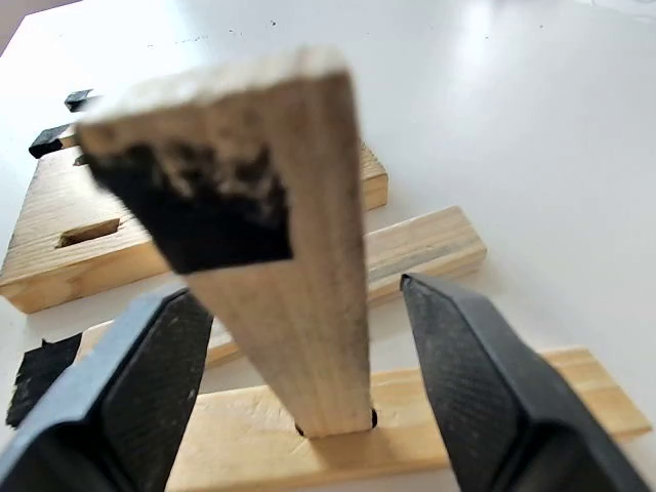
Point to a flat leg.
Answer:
[461,415]

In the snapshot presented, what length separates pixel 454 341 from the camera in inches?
2.67

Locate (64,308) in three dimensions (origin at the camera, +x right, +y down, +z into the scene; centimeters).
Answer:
(-14.8, 2.6, 18.2)

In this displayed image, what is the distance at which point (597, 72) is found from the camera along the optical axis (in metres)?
0.29

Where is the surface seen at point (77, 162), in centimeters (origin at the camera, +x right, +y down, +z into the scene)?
(-17.9, -7.6, 23.2)

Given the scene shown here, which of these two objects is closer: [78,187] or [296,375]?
[296,375]

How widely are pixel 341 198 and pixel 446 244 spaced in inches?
5.61

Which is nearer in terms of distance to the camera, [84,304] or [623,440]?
[623,440]

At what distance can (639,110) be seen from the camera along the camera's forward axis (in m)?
0.25

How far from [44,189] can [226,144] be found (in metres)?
0.25

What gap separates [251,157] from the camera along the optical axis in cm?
3.9

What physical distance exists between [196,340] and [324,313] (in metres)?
0.04

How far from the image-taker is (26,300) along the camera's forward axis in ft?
0.57

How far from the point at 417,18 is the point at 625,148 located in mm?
309

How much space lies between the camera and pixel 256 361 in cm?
7.0

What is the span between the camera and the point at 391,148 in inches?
9.80

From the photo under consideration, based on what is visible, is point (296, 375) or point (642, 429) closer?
point (296, 375)

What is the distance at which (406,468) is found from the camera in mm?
112
